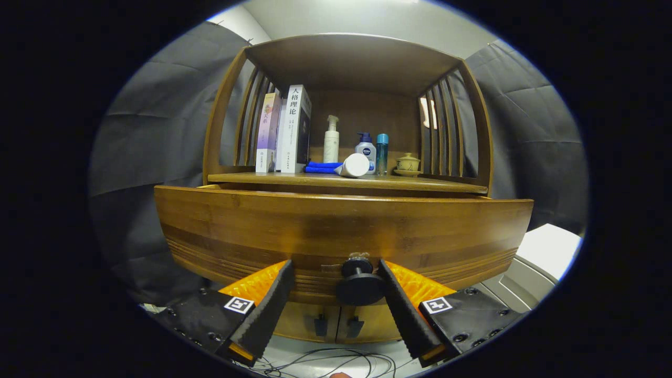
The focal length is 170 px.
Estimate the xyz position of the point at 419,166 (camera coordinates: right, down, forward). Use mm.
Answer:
(285, -121, 555)

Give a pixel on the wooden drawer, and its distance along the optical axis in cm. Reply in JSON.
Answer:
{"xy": [341, 230], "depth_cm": 13.7}

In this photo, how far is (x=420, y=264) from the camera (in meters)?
0.144

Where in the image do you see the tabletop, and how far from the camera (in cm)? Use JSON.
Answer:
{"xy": [446, 185], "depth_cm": 24.3}

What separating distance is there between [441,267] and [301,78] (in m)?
0.654

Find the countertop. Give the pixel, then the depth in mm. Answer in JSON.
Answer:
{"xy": [420, 184], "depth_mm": 238}

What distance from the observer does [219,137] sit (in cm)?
26.0

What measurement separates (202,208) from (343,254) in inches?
5.95

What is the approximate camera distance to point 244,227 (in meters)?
0.138

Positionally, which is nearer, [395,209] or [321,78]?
[395,209]

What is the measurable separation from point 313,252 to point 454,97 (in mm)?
515

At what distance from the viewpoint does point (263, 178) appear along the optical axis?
24.5 cm

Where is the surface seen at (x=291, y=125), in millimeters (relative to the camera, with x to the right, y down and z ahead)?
(-112, -192, 364)

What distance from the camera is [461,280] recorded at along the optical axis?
145 millimetres

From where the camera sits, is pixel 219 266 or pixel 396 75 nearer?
pixel 219 266

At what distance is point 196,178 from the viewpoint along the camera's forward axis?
1.956 feet

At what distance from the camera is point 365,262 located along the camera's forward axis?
134 millimetres

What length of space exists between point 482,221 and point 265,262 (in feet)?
0.749

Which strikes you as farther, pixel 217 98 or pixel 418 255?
pixel 217 98

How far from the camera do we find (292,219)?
13.6cm
